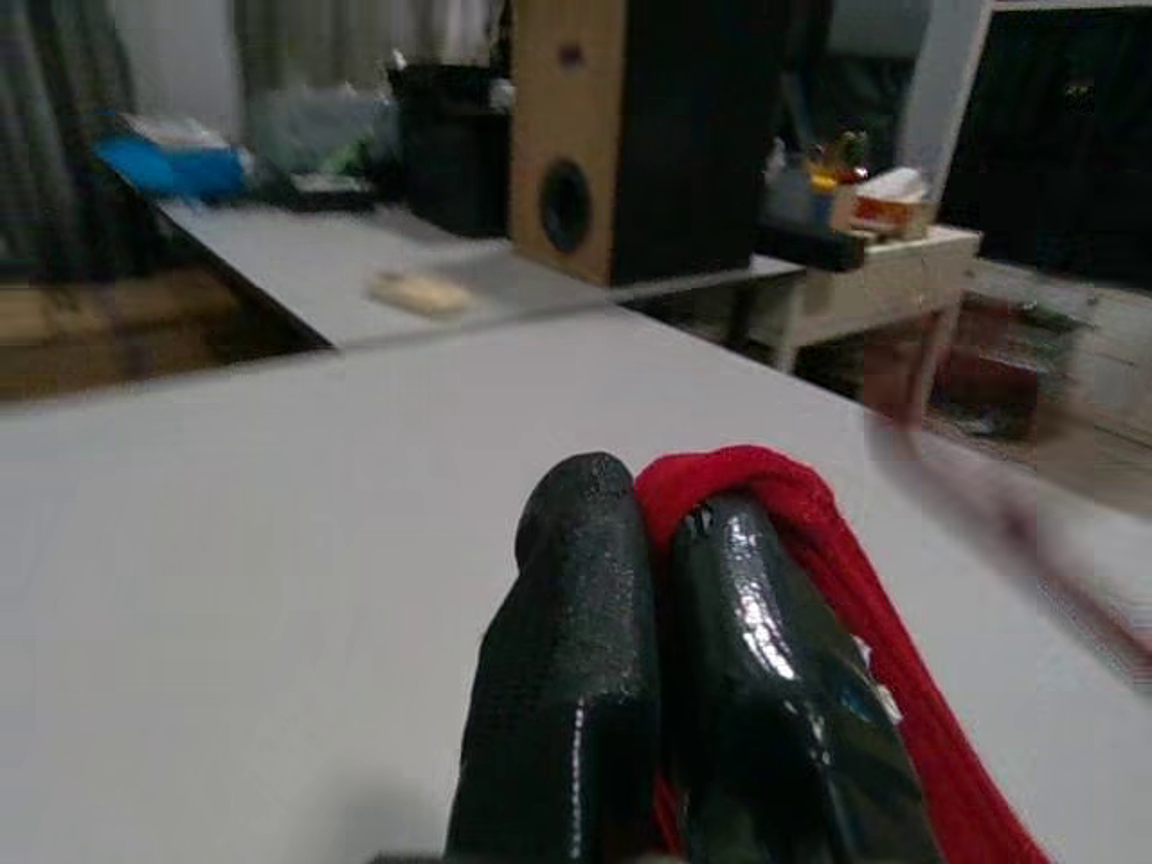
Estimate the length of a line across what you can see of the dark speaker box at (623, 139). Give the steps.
Real size ≈ 32.3 cm
Edge pixels: (514, 136), (769, 145)
Apparent size = sqrt((769 - 514)^2 + (145 - 136)^2) = 255 px
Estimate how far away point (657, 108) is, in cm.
81.3
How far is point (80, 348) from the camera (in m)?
1.01
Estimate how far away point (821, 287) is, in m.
1.11
